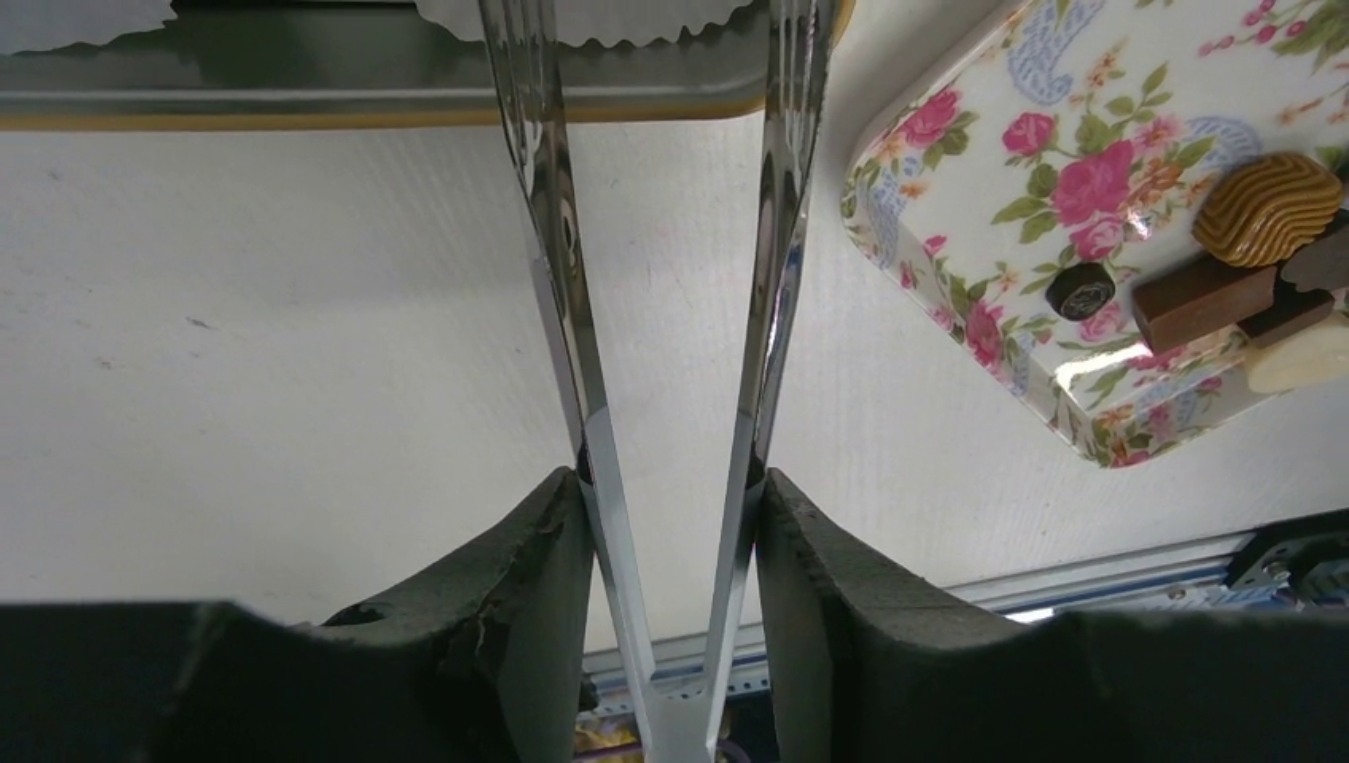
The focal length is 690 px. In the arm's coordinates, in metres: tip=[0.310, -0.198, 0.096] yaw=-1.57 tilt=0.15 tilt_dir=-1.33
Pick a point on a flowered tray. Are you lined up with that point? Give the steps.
Flowered tray: at (1052, 154)
Spot straight below the gripper: (641, 264)
Error right in the image ≈ 0.111 m
Error up in the image ≈ 0.028 m
Image right, in the arm's axes = (cos(yaw), sin(yaw)) = (cos(-1.57), sin(-1.57)) = (0.001, -1.000)
Image up, in the arm's axes = (-sin(yaw), cos(yaw)) = (1.000, 0.001)
Move = error right · image right + error up · image up = 0.111 · (0.001, -1.000) + 0.028 · (1.000, 0.001) = (0.028, -0.111) m
Target = tip + move = (0.310, -0.198) + (0.028, -0.111) = (0.338, -0.309) m
Distance to move = √(0.028² + (-0.111)²) = 0.114 m
Lined up (within 0.02 m)? 0.114 ≥ 0.02, so no
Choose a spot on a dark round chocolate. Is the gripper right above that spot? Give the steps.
Dark round chocolate: at (1079, 293)
Spot straight below the gripper: (641, 264)
Error right in the image ≈ 0.136 m
Error up in the image ≈ -0.018 m
Image right, in the arm's axes = (cos(yaw), sin(yaw)) = (cos(-1.57), sin(-1.57)) = (0.001, -1.000)
Image up, in the arm's axes = (-sin(yaw), cos(yaw)) = (1.000, 0.001)
Move = error right · image right + error up · image up = 0.136 · (0.001, -1.000) + (-0.018) · (1.000, 0.001) = (-0.018, -0.136) m
Target = tip + move = (0.310, -0.198) + (-0.018, -0.136) = (0.292, -0.334) m
Distance to move = √((-0.018)² + (-0.136)²) = 0.137 m
Lined up (within 0.02 m)? 0.137 ≥ 0.02, so no
